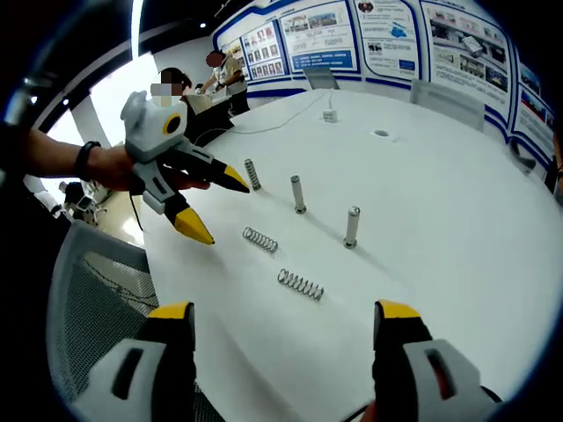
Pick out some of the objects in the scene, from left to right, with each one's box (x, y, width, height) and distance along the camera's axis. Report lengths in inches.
laptop: [184, 100, 50, 47]; 21.8 in
metal coil spring: [242, 227, 36, 26]; 9.2 in
metal coil spring: [245, 159, 16, 31]; 11.5 in
metal coil spring: [278, 269, 47, 33]; 7.6 in
silver metal pin: [290, 175, 17, 40]; 10.3 in
gray mesh chair: [303, 67, 37, 23]; 60.6 in
white power adapter: [323, 109, 15, 14]; 18.7 in
silver metal pin: [343, 206, 18, 43]; 8.1 in

